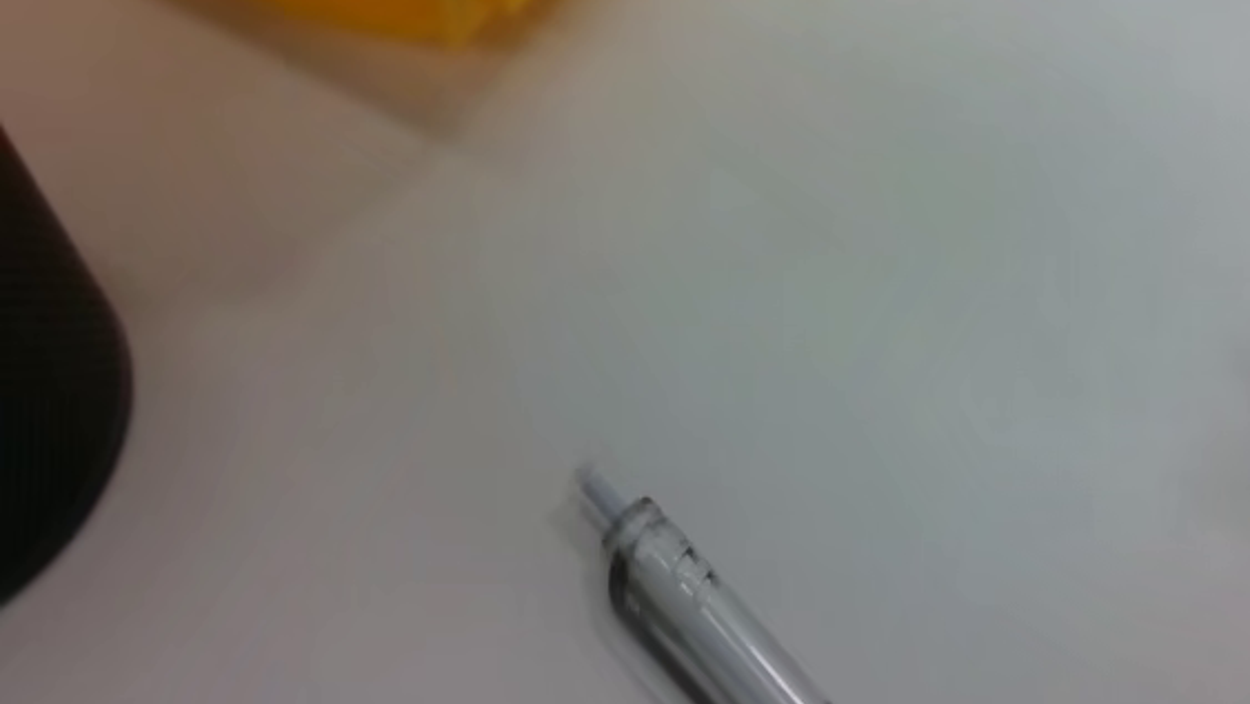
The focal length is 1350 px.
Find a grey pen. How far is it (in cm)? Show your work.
Position in the image: (682, 614)
Edge pixels: (663, 664), (736, 600)
Size in pixels = sqrt((736 - 663)^2 + (664 - 600)^2) = 97 px
True size ≈ 1.5 cm
Distance = focal length * true size / size in pixels = 1350 * 1.5 / 97 = 20.9 cm
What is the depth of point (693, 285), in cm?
25.1
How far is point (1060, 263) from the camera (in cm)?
25.7
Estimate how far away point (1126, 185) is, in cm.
26.7
